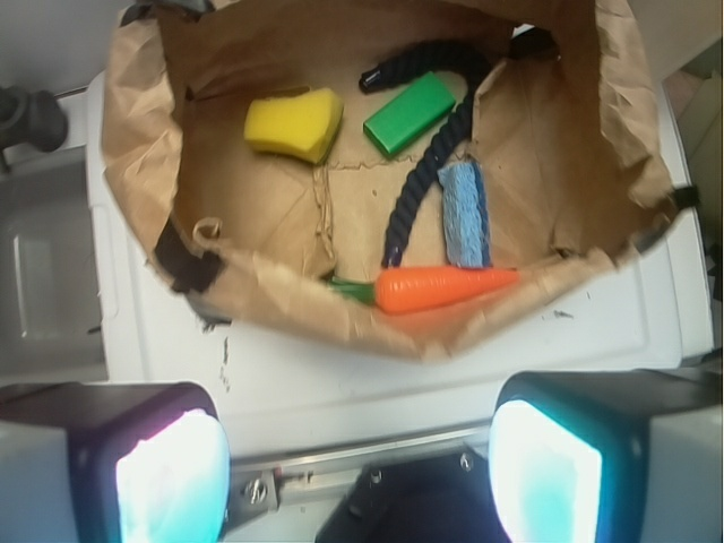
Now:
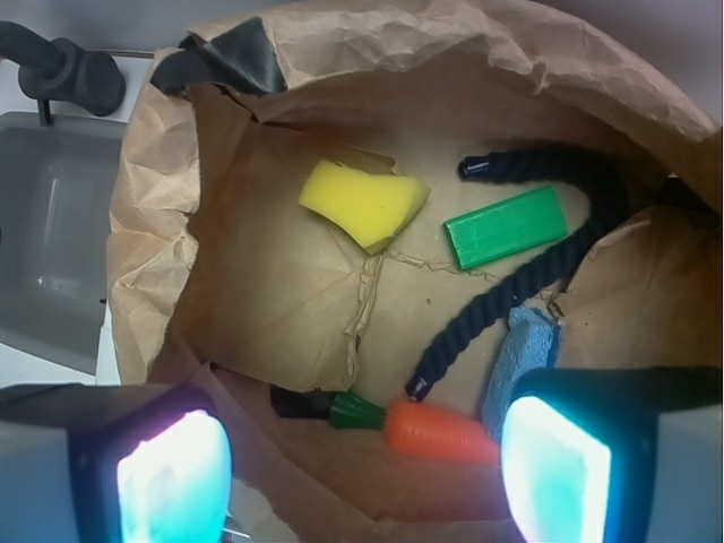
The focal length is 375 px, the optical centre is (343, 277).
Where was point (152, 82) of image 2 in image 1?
[122, 24]
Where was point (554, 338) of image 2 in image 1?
[475, 172]
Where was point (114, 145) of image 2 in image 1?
[71, 169]
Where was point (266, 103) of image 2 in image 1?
[197, 71]
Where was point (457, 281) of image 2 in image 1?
[390, 169]
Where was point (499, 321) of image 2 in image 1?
[433, 186]
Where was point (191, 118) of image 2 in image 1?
[157, 32]
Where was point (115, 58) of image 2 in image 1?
[56, 99]
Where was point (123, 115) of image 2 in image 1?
[72, 142]
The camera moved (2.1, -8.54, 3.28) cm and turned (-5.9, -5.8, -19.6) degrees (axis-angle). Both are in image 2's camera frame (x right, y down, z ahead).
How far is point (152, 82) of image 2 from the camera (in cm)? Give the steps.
Match in image 1: (122, 24)
Lens distortion: too large to triangulate
Estimated depth ≈ 10.4 cm
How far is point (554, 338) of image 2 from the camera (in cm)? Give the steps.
Match in image 1: (475, 172)
Lens distortion: small
Corrected for the turn = (475, 172) rotated by (5.9, 5.8, 19.6) degrees = (561, 186)
Disparity in y = 186 - 338 = -152 px
Pixels from centre = 186 - 277 = -91 px
Depth = (focal length * move down - pixels from centre * move ahead) / disparity = (375 * (-8.54) - (-91) * 3.28) / (-152) = (-3202.5 - (-298.48)) / (-152) = -2904.02 / (-152) = 19.1 cm
